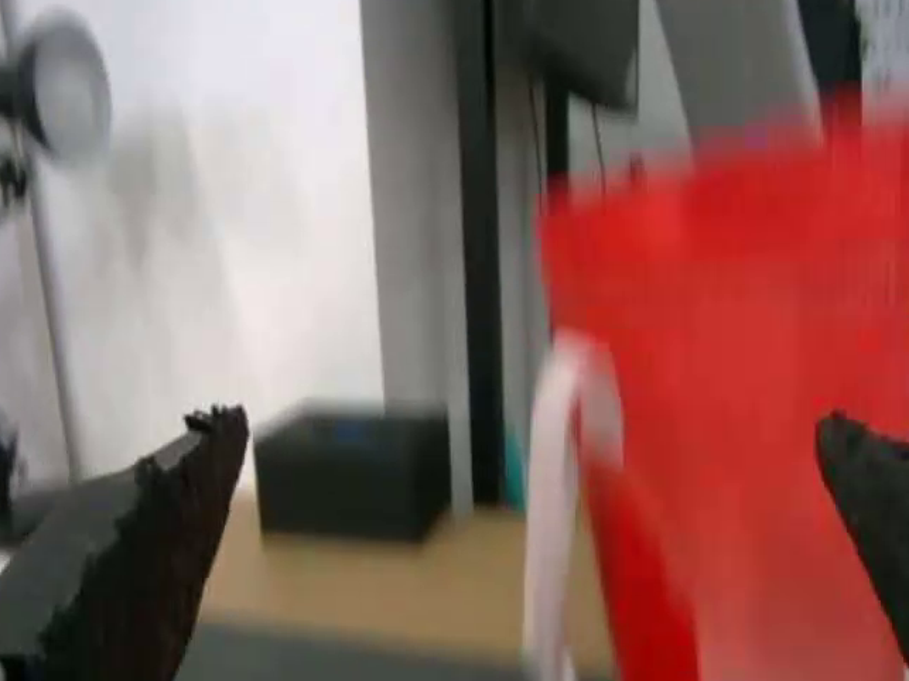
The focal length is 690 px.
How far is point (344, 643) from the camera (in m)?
0.607
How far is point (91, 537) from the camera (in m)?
0.084
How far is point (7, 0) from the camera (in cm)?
94.1
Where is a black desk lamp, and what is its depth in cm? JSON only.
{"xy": [43, 93], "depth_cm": 71.8}
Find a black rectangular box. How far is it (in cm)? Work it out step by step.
Location: (362, 475)
Opposite edges: (256, 468), (449, 479)
Span in the image = √((449 - 256)² + (479 - 468)²) = 193 px
Real span ≈ 22.5 cm
Depth = focal length · real span / span in the image = 690 · 22.5 / 193 = 80.4 cm
